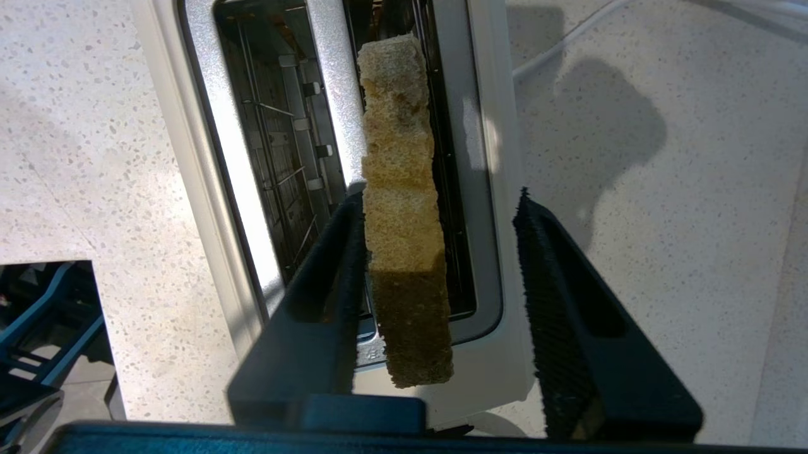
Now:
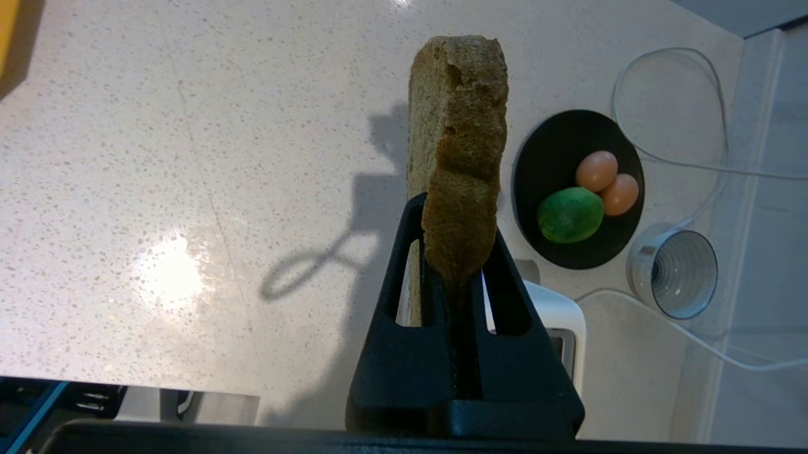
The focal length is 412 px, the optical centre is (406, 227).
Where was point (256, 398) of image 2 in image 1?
[87, 263]
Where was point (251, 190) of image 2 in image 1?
out of view
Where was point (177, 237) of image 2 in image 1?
out of view
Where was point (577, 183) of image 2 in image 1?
out of view
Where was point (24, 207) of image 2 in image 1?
out of view
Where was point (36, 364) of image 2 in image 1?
out of view
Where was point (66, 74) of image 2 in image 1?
out of view
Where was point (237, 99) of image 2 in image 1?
out of view
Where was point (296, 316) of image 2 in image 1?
[91, 134]
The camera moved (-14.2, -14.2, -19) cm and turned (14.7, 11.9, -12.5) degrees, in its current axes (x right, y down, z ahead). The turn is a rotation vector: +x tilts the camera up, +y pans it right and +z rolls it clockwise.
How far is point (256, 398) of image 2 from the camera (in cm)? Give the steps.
Same point in image 1: (87, 263)
Lens distortion: small
Without the rotation = (87, 263) rotated by (-14.7, -11.9, 12.5) degrees = (-110, 292)
Disparity in x = -110 - 256 = -366 px
Pixels from centre = -110 - 406 = -516 px
Depth = (focal length * move right - pixels from centre * move ahead) / disparity = (412 * (-14.2) - (-516) * (-19)) / (-366) = (-5850.4 - 9804) / (-366) = -15654.4 / (-366) = 42.8 cm
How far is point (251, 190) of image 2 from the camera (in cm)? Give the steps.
Same point in image 1: out of view, so can't triangulate
Depth by eye ~ 41.2 cm
